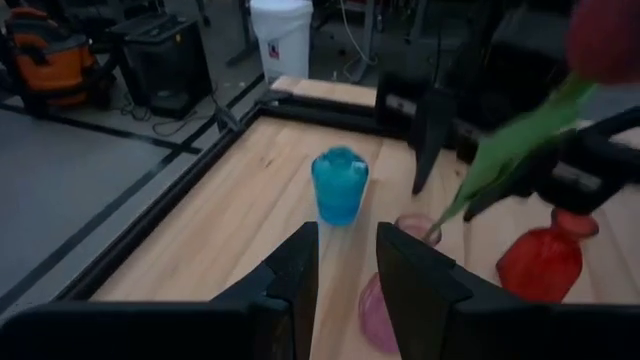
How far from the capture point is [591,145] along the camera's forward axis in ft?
0.690

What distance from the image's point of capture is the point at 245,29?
3062 mm

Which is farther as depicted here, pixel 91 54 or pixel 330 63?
pixel 330 63

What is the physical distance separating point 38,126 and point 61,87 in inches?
12.31

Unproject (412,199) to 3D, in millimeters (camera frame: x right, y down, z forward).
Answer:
(130, 23, 465)

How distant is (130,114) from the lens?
2.285 m

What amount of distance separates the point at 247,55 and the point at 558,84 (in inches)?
126.41

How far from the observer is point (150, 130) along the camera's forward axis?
2.134 meters

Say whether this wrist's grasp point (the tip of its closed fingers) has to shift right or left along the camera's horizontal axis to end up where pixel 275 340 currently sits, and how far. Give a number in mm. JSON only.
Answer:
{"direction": "left", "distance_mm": 17}

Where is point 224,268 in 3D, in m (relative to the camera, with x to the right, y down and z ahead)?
(-0.115, 0.100, 0.380)

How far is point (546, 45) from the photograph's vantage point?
0.667 feet

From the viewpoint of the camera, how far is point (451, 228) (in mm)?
425

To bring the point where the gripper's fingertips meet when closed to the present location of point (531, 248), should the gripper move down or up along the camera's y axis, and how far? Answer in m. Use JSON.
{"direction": "down", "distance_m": 0.047}

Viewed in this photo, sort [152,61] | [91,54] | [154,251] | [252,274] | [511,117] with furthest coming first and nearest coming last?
[91,54] → [152,61] → [154,251] → [511,117] → [252,274]

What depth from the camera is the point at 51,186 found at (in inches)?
68.03

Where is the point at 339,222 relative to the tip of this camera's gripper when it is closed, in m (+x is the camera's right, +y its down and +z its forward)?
(0.013, 0.033, 0.316)

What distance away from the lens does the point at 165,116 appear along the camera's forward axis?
2261 millimetres

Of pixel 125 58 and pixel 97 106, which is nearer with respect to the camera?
pixel 125 58

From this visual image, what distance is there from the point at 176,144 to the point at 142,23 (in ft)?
2.875

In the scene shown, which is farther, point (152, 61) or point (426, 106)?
point (152, 61)

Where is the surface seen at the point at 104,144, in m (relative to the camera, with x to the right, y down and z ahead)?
(-1.365, -0.242, 2.015)

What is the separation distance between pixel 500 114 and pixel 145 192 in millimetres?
1801

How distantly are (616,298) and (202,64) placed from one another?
252.7cm

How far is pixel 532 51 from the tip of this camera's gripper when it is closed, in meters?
0.190

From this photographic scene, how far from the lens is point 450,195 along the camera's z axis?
0.471 meters

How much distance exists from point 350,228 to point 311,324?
34.2 centimetres

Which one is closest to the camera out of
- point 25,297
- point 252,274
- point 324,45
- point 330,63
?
point 252,274
